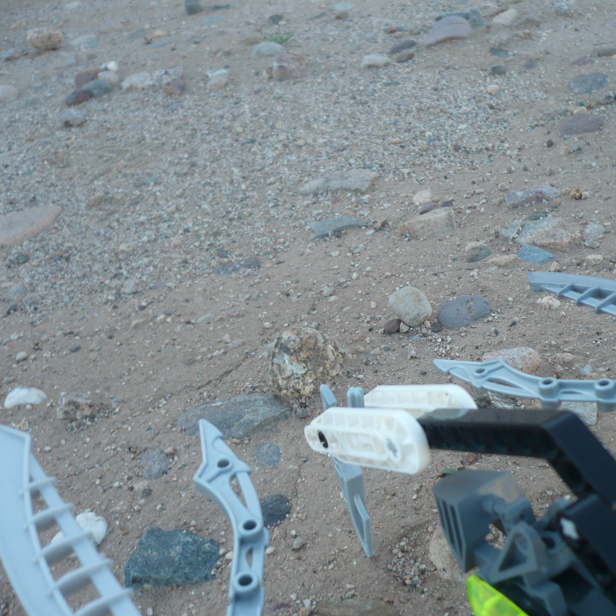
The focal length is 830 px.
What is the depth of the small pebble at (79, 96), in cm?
63.5
